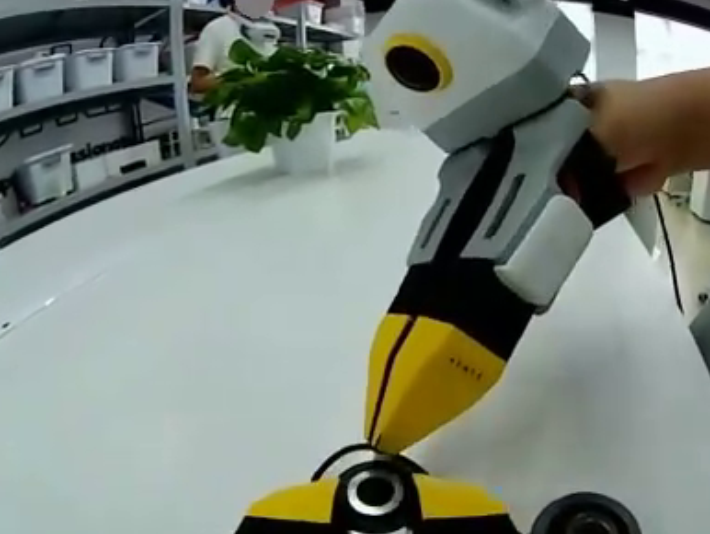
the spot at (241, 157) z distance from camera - 1.3m
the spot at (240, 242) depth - 0.4m
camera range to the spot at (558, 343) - 0.2m
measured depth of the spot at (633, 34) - 3.7m
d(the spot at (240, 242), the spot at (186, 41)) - 3.1m
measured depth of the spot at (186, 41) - 2.6m
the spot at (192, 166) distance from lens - 2.3m
